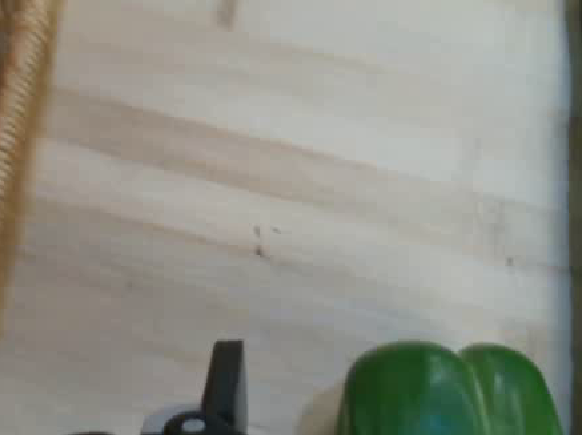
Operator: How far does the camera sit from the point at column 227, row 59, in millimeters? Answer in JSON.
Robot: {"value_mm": 338}
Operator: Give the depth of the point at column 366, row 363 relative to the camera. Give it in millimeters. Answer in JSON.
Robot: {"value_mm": 242}
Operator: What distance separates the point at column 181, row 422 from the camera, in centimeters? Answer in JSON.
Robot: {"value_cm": 12.8}
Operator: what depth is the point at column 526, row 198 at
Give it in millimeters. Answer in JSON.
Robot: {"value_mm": 320}
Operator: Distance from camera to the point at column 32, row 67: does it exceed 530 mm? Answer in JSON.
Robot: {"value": false}
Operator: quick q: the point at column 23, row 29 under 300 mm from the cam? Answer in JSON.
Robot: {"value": true}
